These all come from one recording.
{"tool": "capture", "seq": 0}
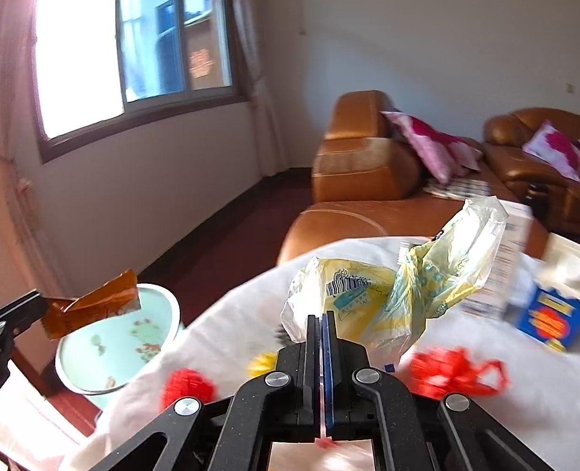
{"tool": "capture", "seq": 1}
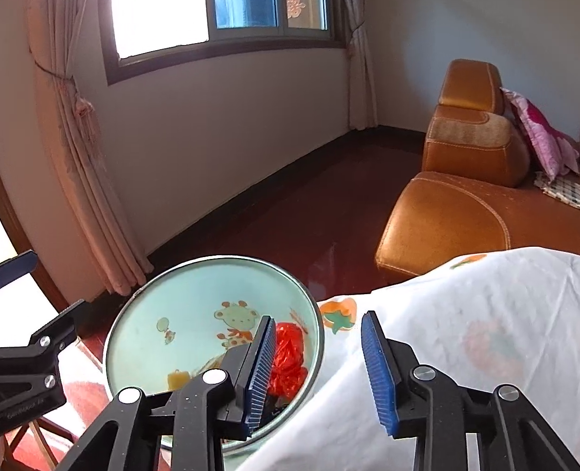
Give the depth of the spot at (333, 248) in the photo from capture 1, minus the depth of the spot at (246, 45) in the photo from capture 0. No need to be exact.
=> -30 inches
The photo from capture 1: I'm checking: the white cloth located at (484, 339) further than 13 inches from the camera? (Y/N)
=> N
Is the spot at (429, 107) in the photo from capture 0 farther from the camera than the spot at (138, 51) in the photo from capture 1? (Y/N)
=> Y
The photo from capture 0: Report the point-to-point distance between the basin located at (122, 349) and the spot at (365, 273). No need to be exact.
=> around 20 inches
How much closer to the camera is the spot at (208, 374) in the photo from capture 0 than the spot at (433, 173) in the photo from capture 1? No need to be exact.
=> 27 inches
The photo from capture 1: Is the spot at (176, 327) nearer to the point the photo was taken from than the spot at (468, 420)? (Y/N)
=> N
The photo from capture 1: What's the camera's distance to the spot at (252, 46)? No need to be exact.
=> around 51 inches
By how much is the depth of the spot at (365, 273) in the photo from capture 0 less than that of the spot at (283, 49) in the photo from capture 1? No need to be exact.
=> 53 inches
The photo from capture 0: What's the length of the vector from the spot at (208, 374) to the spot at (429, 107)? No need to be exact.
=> around 104 inches
